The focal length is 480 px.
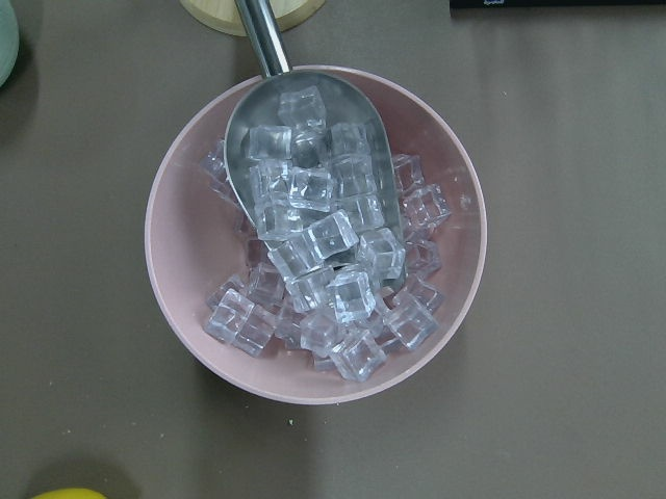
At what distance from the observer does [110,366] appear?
372 millimetres

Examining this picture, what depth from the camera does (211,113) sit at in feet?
0.968

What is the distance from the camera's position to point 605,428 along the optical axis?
0.349m

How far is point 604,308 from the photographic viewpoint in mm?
360

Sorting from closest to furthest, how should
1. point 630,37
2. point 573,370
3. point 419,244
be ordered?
point 419,244
point 573,370
point 630,37

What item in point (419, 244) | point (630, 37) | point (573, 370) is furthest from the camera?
point (630, 37)

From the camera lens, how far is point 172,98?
0.397 meters

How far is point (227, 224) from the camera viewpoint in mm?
355

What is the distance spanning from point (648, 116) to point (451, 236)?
0.661 feet

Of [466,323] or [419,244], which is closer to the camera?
[419,244]

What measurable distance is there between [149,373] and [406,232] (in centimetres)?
22.4

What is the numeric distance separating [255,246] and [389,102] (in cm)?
13.6

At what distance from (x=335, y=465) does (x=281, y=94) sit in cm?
26.3

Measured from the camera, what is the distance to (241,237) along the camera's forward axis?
360 millimetres

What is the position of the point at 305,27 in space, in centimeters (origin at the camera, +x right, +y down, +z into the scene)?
(-2.4, -18.3, 39.9)

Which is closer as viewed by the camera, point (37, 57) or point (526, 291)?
point (526, 291)

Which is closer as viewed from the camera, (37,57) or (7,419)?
(7,419)

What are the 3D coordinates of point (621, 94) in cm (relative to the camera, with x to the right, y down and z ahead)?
(22.7, -12.2, 37.9)

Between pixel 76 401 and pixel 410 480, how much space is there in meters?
0.260

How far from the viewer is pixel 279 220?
0.956ft

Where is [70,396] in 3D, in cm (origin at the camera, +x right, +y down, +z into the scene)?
(-20.4, 11.5, 37.1)

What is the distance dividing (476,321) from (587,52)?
234 mm

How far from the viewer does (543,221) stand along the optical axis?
36.9 cm
